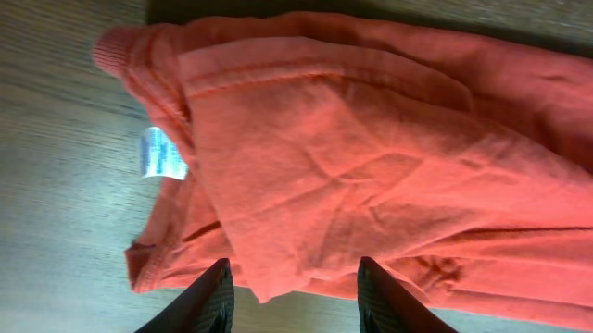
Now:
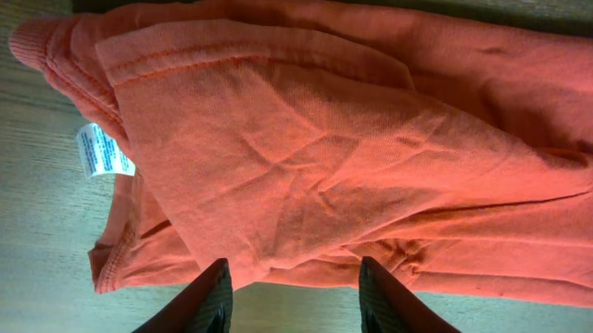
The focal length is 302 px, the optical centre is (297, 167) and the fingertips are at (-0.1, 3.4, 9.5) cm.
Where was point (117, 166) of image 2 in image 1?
[167, 169]
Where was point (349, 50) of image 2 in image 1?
[415, 71]
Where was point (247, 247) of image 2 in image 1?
[293, 257]
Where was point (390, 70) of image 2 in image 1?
[452, 92]
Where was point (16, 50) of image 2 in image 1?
[98, 57]
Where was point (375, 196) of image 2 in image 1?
[423, 214]
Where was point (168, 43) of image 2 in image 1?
[251, 57]
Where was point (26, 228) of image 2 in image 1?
[67, 224]
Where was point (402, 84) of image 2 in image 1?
[463, 107]
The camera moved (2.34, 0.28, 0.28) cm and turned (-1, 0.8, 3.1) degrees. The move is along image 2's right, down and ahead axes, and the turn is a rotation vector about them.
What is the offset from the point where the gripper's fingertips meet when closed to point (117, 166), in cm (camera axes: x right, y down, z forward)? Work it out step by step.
Same point in image 1: (167, 169)
Lens distortion: small
With the camera's turn undone = (167, 169) rotated by (1, -0.8, -3.1) degrees = (162, 171)
Disparity in x = 162 - 117 = 45 px
Pixels from centre = 162 - 297 = -135 px
Depth = (focal length · move right - pixels from centre · move ahead) / disparity = (302 · 2.34 - (-135) · 0.28) / 45 = (706.68 - (-37.8)) / 45 = 744.48 / 45 = 16.5 cm
Right of the camera = (x - centre x) · depth / focal length = (117 - 297) · 16.5 / 302 = -9.8 cm
Down from the camera = (y - centre y) · depth / focal length = (166 - 167) · 16.5 / 302 = -0.1 cm
From the fingertips = (right, down, depth) - fingertips = (-9.8, -0.1, 16.5) - (-0.1, 3.4, 9.5) = (-9.7, -3.5, 7.0) cm
If I closed now, would that point be between the fingertips? no
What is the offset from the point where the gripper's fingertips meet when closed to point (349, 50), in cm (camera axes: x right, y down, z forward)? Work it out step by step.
Same point in image 1: (415, 71)
Lens distortion: small
With the camera's turn undone = (415, 71) rotated by (1, -0.8, -3.1) degrees = (405, 60)
Disparity in x = 405 - 349 = 56 px
Pixels from centre = 405 - 297 = 108 px
Depth = (focal length · move right - pixels from centre · move ahead) / disparity = (302 · 2.34 - 108 · 0.28) / 56 = (706.68 - 30.24) / 56 = 676.44 / 56 = 12.1 cm
Right of the camera = (x - centre x) · depth / focal length = (349 - 297) · 12.1 / 302 = 2.1 cm
Down from the camera = (y - centre y) · depth / focal length = (50 - 167) · 12.1 / 302 = -4.7 cm
From the fingertips = (right, down, depth) - fingertips = (2.1, -4.7, 12.1) - (-0.1, 3.4, 9.5) = (2.2, -8.1, 2.6) cm
If I closed now, would that point be between the fingertips? no
